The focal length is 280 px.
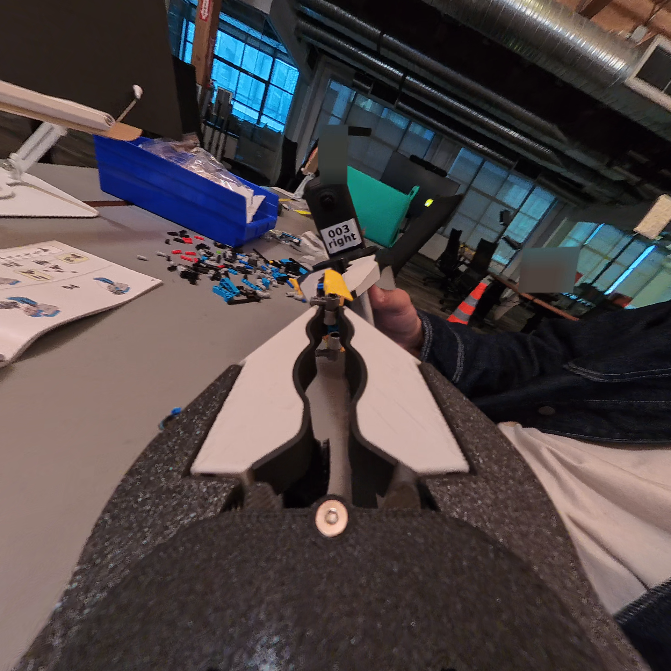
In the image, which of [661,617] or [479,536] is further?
[661,617]

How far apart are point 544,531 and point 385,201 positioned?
4.928ft

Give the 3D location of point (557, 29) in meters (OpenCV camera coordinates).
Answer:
(1.954, -2.694, 2.481)

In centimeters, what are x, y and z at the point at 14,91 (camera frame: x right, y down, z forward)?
(-31.7, -24.1, 27.7)

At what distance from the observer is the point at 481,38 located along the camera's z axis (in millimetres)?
3450

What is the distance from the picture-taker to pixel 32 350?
211 millimetres

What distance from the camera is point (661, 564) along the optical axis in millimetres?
221

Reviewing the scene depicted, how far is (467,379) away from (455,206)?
2.834 feet

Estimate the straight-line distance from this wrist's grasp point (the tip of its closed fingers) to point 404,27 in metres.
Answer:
5.58

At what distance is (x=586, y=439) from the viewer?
1.073 feet

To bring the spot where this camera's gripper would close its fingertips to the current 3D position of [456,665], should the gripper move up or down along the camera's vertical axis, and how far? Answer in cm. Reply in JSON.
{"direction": "down", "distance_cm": 5.8}

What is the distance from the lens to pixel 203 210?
20.50 inches

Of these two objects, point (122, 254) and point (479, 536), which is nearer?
point (479, 536)

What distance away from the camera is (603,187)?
4.60 meters

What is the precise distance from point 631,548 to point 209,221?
68.8 cm

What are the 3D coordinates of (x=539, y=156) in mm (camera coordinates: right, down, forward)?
(3327, -2922, 4601)

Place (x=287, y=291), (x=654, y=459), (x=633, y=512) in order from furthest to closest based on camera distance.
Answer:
(x=287, y=291) → (x=654, y=459) → (x=633, y=512)

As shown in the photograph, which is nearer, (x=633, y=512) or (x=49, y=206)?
(x=633, y=512)

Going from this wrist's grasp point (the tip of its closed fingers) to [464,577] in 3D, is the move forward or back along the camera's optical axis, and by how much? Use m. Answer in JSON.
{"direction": "back", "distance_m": 0.108}

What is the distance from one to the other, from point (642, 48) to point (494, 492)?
4409 mm

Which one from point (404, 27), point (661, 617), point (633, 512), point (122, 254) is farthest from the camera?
point (404, 27)

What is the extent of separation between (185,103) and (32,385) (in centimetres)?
169.9

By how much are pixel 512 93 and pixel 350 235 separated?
532.5 cm

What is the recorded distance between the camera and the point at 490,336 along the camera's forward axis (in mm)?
417

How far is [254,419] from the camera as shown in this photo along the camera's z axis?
75mm

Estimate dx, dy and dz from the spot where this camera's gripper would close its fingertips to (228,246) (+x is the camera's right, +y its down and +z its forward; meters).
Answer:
(-0.207, -0.158, 0.394)

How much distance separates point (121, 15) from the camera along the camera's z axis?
37.3cm
